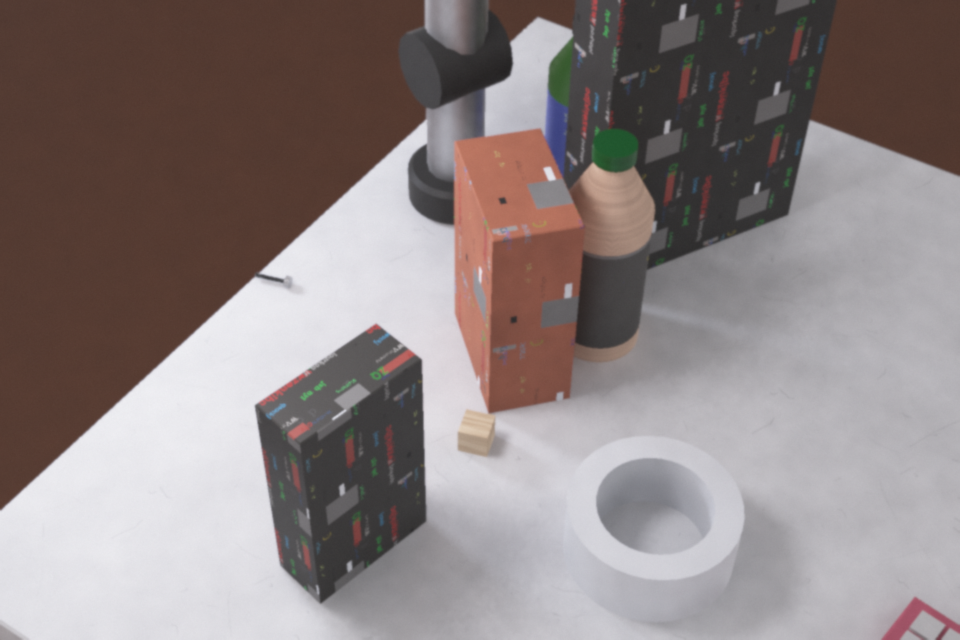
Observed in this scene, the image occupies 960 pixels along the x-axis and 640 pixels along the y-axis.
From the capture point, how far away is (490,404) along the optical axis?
3.314 feet

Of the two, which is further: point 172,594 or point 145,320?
point 145,320

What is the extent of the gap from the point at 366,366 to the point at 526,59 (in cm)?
56.2

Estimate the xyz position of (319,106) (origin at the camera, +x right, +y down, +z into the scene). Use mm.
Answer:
(-303, -402, 2679)

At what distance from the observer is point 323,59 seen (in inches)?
109.49

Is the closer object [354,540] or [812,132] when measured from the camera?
[354,540]

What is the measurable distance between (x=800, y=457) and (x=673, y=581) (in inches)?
6.94

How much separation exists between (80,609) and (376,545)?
191 millimetres

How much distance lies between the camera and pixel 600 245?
96.8 cm

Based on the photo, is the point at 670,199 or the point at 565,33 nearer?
the point at 670,199

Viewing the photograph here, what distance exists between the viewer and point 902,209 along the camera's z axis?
117.4cm

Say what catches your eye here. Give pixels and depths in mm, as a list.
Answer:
- block (476,433): 978 mm
- bottle (612,248): 969 mm

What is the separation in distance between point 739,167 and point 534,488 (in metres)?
0.307

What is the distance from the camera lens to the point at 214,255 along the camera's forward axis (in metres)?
2.397

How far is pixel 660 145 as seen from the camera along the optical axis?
3.370ft

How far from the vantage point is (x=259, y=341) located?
106.4cm

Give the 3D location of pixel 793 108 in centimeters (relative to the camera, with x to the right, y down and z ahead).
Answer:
(23.7, -16.0, 107.6)

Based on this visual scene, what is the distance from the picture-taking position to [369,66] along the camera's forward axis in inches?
108.94
